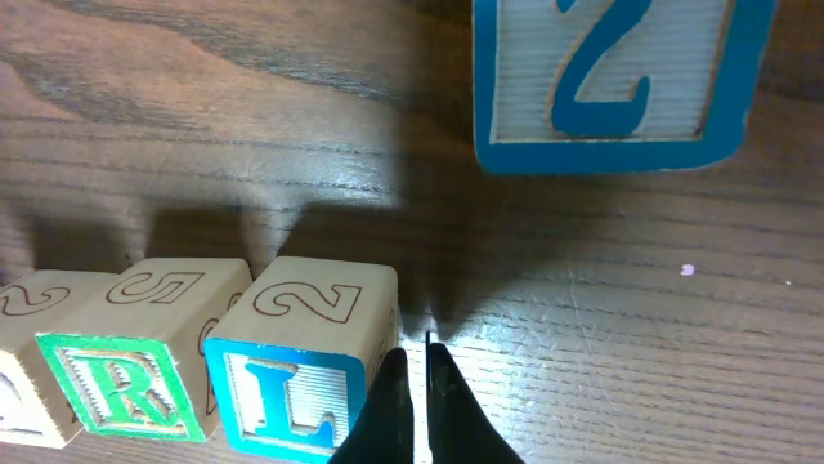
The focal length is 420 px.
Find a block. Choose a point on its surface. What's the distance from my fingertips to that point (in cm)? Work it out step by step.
Where the fingertips would meet: pixel (406, 383), depth: about 9.5 cm
Block: pixel (124, 349), depth: about 7.7 cm
Forward = object depth - fingertip depth = 7.7 - 9.5 = -1.8 cm
Right of the fingertips: about -5.3 cm
Down from the fingertips: about -1.3 cm
Straight-line distance = sqrt(forward^2 + right^2 + down^2) = sqrt((-1.8)^2 + (-5.3)^2 + (-1.3)^2) = 5.7 cm
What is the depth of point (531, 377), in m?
0.10
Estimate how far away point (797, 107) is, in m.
0.07
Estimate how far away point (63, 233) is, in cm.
10.8
